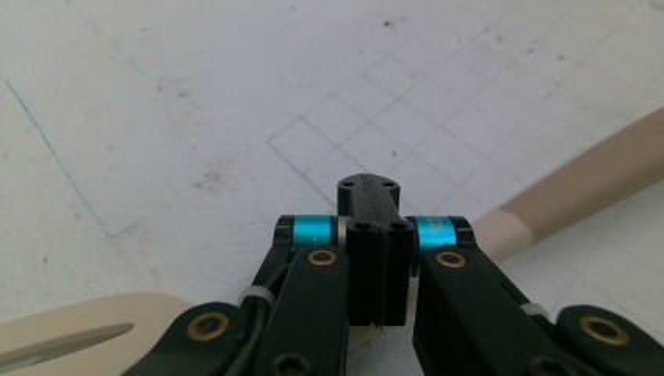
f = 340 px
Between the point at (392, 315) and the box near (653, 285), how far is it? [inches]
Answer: No box in this image
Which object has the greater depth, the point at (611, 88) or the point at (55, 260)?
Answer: The point at (611, 88)
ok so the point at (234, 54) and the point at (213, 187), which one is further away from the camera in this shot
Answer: The point at (234, 54)
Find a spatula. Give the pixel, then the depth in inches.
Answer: (578, 184), 4.8 inches
